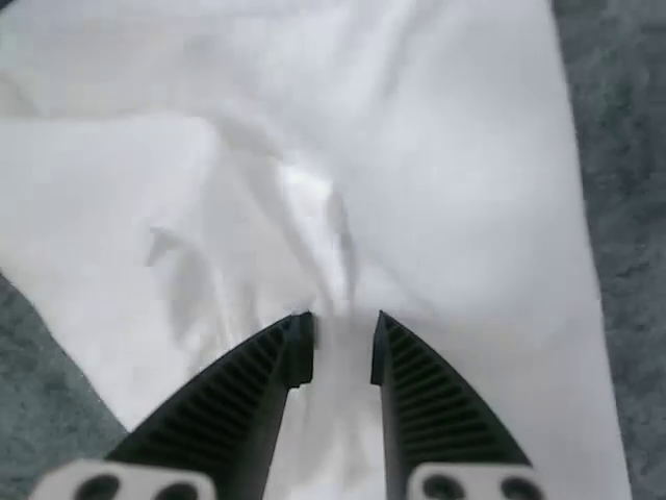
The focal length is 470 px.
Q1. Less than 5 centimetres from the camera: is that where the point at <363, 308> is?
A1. No.

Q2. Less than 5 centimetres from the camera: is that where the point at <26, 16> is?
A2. No.

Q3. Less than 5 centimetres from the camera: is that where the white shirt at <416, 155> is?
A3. No.

